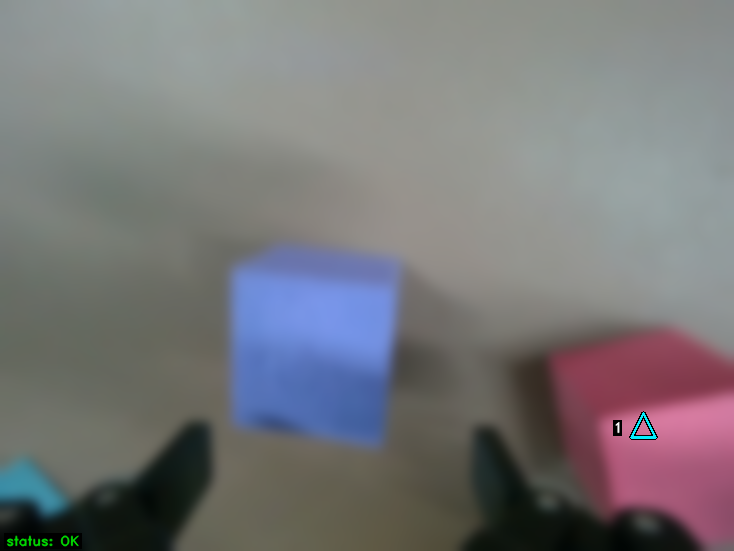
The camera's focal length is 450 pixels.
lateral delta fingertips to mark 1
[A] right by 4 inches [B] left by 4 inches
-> [A]
